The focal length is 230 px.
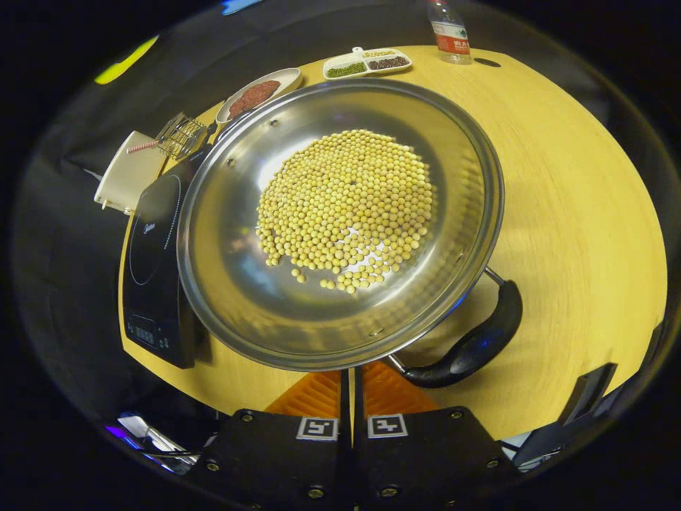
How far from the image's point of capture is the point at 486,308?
155 mm

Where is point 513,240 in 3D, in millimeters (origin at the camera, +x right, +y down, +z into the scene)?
(153, -17, 160)

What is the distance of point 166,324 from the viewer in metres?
0.207

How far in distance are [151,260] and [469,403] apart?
16.86 inches

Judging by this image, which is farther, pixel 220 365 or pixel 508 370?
pixel 220 365

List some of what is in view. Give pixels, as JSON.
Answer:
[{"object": "round steel pot", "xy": [230, 284]}]

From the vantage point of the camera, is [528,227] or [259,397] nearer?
[528,227]

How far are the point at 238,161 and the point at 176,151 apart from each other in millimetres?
335

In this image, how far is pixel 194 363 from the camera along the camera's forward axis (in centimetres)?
21.0

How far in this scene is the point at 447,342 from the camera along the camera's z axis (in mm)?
159

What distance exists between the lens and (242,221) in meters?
0.223

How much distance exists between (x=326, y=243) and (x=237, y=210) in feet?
0.376

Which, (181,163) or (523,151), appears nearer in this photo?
(523,151)

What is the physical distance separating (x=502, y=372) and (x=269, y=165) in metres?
0.327

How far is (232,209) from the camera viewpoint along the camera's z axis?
0.222m

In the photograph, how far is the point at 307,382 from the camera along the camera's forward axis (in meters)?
0.100

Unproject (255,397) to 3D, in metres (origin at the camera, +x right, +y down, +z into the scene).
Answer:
(-0.100, 0.183, 0.200)

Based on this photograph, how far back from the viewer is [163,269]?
0.230 metres
